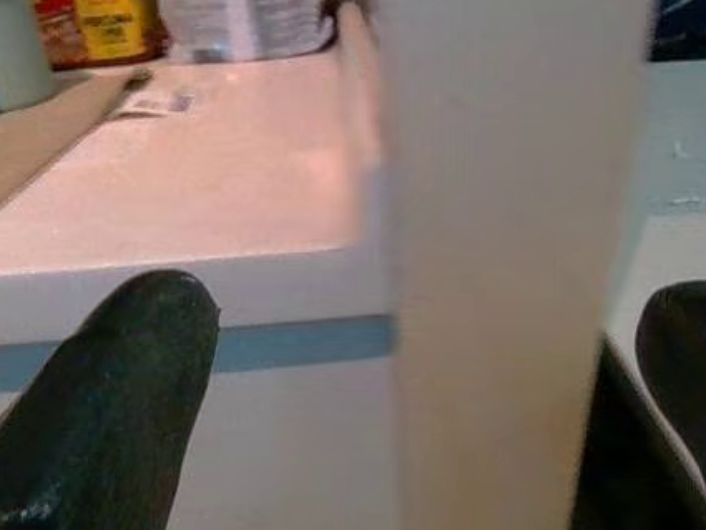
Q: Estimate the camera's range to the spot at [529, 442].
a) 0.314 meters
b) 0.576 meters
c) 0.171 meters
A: a
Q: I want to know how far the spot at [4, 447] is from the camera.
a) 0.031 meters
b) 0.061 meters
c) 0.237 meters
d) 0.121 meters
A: b
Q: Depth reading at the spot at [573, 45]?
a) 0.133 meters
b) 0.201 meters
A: b
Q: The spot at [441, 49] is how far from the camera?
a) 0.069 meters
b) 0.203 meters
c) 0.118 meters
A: b
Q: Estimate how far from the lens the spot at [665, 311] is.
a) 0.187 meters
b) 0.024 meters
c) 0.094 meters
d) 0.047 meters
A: c
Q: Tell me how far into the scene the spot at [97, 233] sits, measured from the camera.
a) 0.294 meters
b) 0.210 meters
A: a
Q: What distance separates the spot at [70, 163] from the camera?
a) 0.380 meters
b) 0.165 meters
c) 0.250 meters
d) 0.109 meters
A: a
